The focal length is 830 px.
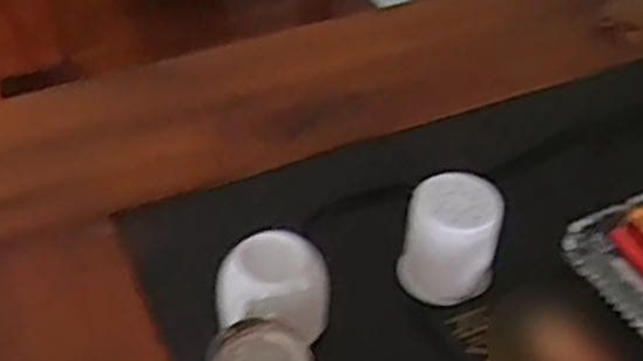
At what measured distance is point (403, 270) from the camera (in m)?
0.646

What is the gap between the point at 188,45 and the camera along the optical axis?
1.498 metres

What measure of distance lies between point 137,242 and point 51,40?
467mm

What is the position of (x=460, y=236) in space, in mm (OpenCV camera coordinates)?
(99, 40, 591)

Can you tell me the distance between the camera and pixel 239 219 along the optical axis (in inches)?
28.11

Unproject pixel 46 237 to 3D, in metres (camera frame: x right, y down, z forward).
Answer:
(-0.216, 0.045, 0.655)

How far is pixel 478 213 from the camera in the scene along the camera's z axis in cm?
59.6

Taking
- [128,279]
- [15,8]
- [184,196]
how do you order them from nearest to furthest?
[128,279]
[184,196]
[15,8]

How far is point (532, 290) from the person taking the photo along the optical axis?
0.824m

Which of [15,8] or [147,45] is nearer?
[15,8]

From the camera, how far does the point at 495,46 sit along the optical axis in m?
0.888

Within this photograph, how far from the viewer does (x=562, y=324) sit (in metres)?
0.812

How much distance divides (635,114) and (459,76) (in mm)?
177

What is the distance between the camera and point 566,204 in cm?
80.9

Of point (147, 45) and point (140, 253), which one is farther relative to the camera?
point (147, 45)

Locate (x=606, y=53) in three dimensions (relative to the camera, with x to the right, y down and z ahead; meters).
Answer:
(0.305, -0.137, 0.891)

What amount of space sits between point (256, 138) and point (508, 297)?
0.306 meters

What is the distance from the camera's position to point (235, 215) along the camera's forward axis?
71.3 cm

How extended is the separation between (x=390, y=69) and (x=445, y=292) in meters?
0.297

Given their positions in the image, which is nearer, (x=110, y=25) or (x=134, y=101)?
(x=134, y=101)

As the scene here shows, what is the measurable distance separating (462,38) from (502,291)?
27.0 centimetres

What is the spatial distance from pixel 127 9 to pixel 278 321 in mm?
1052

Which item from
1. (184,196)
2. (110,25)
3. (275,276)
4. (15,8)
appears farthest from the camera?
(110,25)
